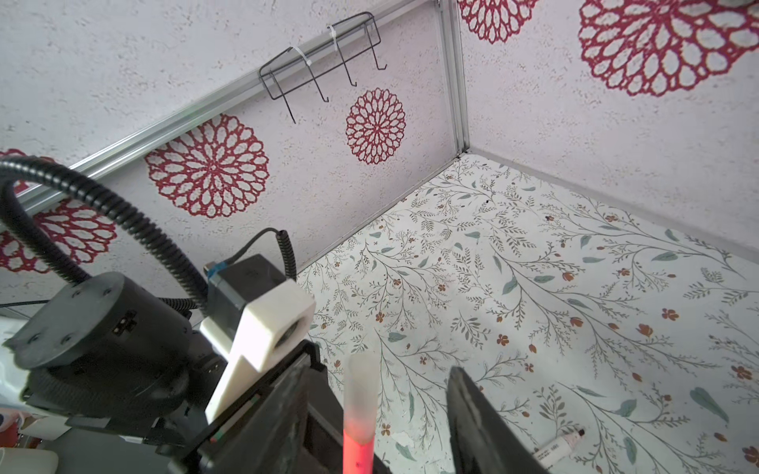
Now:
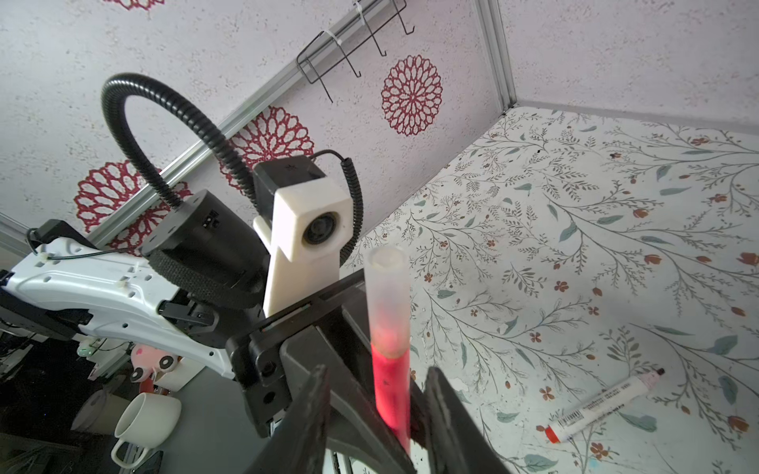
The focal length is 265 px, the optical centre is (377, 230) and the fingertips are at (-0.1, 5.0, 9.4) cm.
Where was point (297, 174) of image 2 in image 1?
[261, 281]
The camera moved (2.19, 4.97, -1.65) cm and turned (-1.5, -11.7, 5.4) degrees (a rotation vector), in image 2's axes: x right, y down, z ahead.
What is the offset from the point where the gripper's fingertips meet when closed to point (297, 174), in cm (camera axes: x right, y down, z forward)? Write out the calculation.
In image 1: (261, 281)
Lens distortion: small
With the camera's turn undone = (261, 281) rotated by (1.5, 11.7, -5.4) degrees = (326, 278)
Shift in y = 278 − 174 = 104 px
Pixels from centre = 278 − 230 = 48 px
Depth = (focal length × move down − pixels from centre × move ahead) ÷ shift = (265 × 4.97 − 48 × (-1.65)) ÷ 104 = (1317.05 − (-79.2)) ÷ 104 = 1396.25 ÷ 104 = 13.4 cm
Right of the camera ≈ -4.0 cm
Down from the camera ≈ -2.7 cm
Offset = (right, down, depth) − fingertips = (-4.0, -2.7, 13.4) − (-0.1, 5.0, 9.4) = (-3.9, -7.7, 4.0) cm
Is that point where the fingertips would close? no
